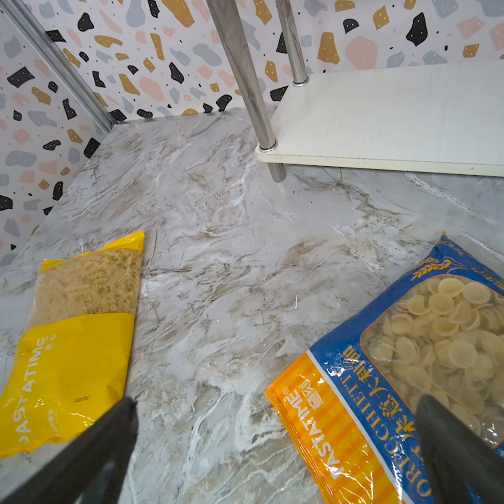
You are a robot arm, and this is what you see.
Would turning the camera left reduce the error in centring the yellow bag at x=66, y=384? yes
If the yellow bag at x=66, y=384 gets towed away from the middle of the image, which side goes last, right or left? right
